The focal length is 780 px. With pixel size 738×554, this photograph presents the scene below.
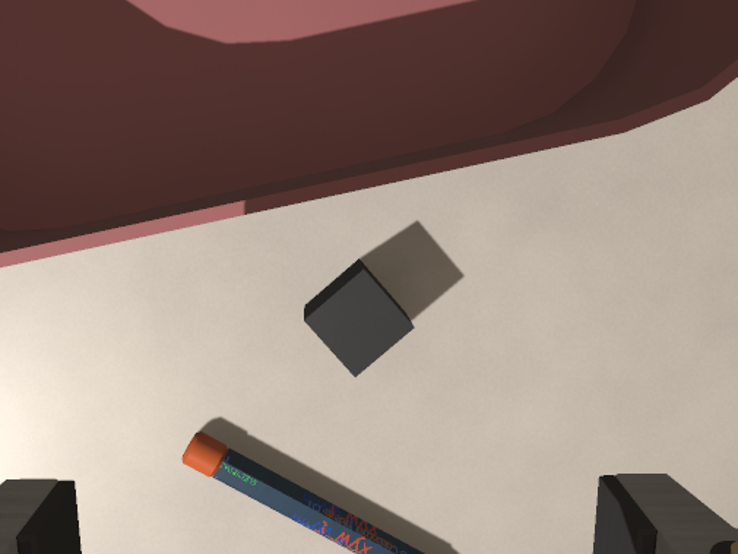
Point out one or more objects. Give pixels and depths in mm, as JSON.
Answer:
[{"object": "cube", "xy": [357, 317], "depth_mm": 197}, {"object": "pencil", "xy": [322, 516], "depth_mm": 216}]

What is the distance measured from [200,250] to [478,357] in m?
0.084

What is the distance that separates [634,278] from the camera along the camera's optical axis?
8.71 inches

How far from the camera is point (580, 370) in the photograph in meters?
0.224

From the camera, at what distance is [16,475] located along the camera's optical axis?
21.7 cm

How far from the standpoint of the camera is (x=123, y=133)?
0.202 metres

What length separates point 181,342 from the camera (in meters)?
0.215

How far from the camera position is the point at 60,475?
8.59 inches

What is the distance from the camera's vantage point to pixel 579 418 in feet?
0.744

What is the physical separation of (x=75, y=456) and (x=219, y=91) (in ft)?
0.363

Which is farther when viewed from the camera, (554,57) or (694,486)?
(694,486)

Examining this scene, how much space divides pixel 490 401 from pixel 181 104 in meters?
0.118

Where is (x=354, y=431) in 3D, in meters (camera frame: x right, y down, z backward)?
(-0.004, 0.045, -0.223)

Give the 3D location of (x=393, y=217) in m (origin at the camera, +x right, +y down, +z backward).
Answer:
(0.007, -0.016, -0.214)

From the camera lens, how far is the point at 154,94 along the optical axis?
201 mm

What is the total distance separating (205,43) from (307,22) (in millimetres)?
27
